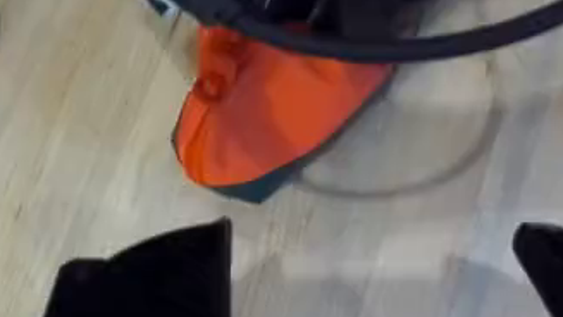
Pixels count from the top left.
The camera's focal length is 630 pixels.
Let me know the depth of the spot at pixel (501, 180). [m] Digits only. 0.391
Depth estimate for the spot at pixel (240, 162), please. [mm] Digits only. 357
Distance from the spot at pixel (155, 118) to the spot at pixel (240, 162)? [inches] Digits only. 3.8
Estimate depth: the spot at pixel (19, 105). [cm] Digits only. 44.0
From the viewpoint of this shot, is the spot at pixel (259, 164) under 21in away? yes
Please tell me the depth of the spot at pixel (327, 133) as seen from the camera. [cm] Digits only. 37.6
